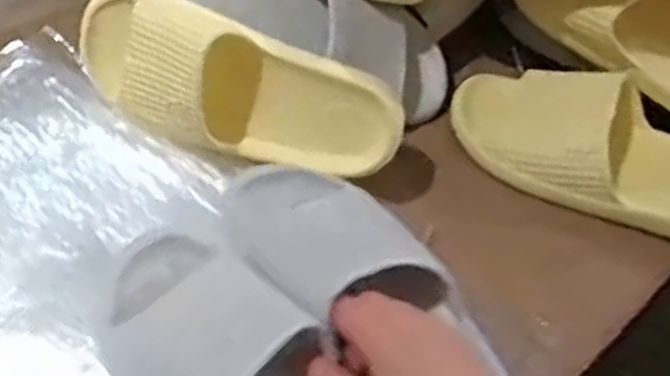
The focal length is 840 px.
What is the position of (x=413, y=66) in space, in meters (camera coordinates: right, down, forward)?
(0.067, -0.107, 0.751)

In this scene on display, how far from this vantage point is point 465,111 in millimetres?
736

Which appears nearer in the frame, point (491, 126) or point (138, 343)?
point (138, 343)

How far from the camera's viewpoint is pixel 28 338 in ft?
1.838

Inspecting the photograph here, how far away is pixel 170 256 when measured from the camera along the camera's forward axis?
0.580 m

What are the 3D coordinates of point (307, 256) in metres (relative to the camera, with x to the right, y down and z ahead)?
(-0.020, 0.045, 0.570)

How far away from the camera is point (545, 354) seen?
627mm

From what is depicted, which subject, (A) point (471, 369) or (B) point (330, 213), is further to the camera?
(B) point (330, 213)

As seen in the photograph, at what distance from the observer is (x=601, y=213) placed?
2.318 feet

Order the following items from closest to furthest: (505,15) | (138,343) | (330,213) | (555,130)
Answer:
(138,343) < (330,213) < (555,130) < (505,15)

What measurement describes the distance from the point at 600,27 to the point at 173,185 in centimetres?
36.1

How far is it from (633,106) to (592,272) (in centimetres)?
14.2

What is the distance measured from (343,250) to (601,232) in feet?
0.790

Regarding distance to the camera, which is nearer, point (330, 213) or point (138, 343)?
point (138, 343)

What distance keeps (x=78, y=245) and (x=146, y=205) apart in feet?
0.194

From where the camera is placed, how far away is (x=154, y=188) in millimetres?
636

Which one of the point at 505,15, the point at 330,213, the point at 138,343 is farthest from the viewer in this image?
the point at 505,15

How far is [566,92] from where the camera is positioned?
727 millimetres

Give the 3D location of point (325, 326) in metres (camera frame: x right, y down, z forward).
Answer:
(-0.008, 0.081, 0.522)

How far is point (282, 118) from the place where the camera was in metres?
0.659

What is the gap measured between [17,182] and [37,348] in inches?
5.23

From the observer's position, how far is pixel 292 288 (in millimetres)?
548

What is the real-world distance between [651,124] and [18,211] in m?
0.510
